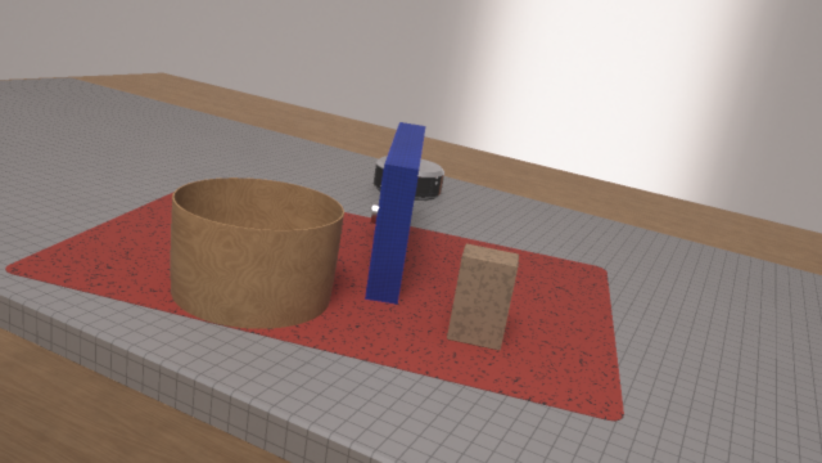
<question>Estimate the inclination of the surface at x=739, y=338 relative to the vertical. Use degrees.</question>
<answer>90</answer>
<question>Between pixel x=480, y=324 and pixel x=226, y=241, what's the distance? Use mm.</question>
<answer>187</answer>
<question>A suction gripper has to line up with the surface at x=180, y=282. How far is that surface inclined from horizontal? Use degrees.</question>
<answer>87</answer>
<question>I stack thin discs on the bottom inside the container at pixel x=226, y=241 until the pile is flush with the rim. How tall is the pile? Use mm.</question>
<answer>66</answer>
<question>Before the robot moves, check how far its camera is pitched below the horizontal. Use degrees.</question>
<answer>18</answer>
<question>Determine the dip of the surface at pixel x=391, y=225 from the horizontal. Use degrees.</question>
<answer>90</answer>
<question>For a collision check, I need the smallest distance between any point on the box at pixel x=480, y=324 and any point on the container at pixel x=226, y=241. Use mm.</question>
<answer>91</answer>
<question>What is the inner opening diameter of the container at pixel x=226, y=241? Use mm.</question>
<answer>121</answer>
